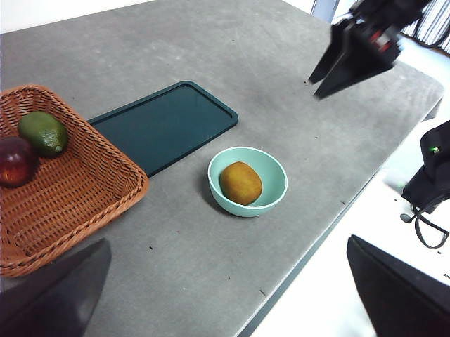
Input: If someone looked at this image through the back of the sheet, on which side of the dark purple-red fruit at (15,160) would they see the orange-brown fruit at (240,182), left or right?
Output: left
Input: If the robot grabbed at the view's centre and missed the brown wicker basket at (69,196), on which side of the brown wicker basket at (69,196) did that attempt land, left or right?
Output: right
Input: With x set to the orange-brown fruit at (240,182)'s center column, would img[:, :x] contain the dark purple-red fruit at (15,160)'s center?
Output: yes
